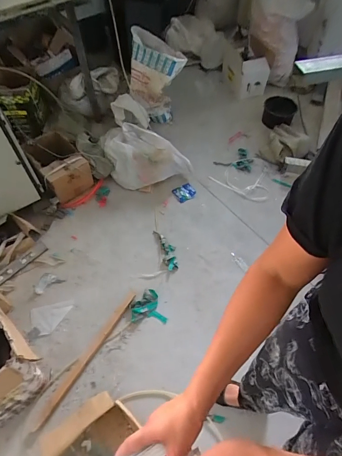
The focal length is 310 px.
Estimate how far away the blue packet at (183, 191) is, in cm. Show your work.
Endpoints: (175, 197), (194, 188)
True size ≈ 12.8 cm
Apparent size = √((194 − 175)² + (197 − 188)²) = 21 px
Depth = focal length × true size / apparent size = 310 × 12.8 / 21 = 189.0 cm
